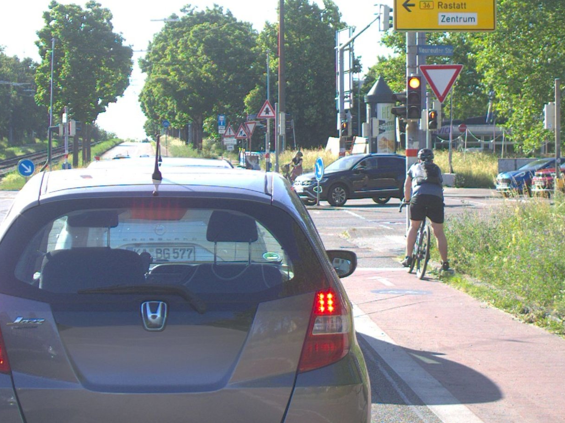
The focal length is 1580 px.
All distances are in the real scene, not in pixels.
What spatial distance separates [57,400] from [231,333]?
0.68 meters

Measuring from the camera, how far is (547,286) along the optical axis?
16526mm

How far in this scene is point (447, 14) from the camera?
3000cm

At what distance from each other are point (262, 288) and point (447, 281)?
44.7 feet

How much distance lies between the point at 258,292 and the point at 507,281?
11.4 meters

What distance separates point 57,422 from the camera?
572 cm

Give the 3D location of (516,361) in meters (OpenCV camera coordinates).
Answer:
(1.86, 1.19, 12.69)

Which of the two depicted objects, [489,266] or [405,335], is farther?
[489,266]

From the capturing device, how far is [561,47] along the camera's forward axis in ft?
253

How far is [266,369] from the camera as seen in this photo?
228 inches

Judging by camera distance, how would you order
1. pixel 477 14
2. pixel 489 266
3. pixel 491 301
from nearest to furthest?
pixel 491 301, pixel 489 266, pixel 477 14

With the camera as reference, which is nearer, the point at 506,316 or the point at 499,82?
the point at 506,316

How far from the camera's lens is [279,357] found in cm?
580

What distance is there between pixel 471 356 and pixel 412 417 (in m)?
3.20

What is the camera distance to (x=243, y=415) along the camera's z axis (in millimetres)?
5750

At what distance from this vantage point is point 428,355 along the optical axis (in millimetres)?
12910

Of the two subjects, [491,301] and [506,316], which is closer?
[506,316]

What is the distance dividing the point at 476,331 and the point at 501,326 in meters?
0.49

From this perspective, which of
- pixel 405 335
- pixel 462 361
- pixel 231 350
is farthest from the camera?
pixel 405 335

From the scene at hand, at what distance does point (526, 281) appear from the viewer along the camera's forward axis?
17.5 metres

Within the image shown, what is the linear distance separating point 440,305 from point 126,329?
11.8 m

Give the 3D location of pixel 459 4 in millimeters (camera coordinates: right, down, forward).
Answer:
(3337, -3907, 30028)

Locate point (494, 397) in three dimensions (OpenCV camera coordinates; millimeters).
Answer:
(1415, 1236, 10637)
